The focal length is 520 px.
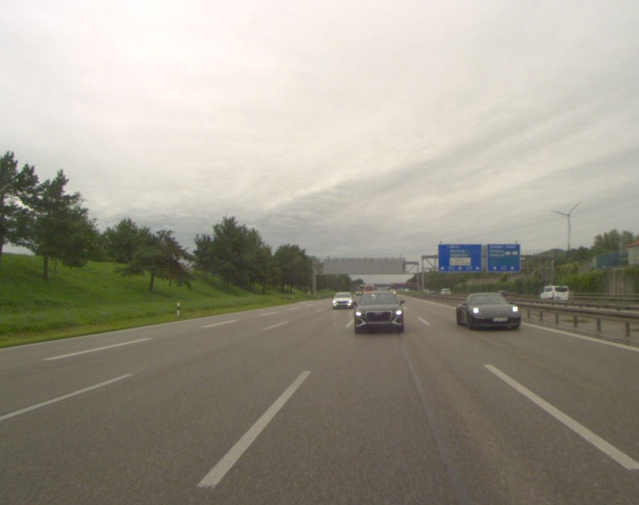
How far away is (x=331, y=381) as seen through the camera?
9.47 m

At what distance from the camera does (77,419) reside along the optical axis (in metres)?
7.43

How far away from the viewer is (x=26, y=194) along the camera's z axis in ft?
143

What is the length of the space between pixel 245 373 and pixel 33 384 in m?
4.12

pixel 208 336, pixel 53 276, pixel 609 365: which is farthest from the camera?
pixel 53 276

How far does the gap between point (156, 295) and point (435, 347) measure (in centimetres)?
4697

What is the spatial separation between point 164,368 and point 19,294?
30623mm

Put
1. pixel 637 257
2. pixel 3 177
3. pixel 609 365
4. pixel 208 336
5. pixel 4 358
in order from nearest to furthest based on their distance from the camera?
pixel 609 365 → pixel 4 358 → pixel 208 336 → pixel 3 177 → pixel 637 257

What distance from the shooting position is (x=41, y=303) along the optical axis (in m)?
35.9

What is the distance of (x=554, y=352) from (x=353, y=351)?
17.1 ft

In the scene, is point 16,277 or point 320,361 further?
point 16,277

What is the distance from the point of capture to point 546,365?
9848 millimetres

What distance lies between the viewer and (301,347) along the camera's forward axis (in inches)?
611

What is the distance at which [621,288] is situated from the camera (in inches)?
2233

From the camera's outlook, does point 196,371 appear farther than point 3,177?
No

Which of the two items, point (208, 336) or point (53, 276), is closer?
point (208, 336)

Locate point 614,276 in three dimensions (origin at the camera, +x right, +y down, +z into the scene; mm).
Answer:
(36400, 2946, 59878)

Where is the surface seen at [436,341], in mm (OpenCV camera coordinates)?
(3624, 2706, 15191)

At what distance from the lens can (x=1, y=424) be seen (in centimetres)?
746

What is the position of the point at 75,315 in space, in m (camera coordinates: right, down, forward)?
(-13.64, 3.76, 31.25)

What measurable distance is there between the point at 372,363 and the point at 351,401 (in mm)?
3929

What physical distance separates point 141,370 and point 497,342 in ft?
30.4

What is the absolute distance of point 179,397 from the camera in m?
8.71
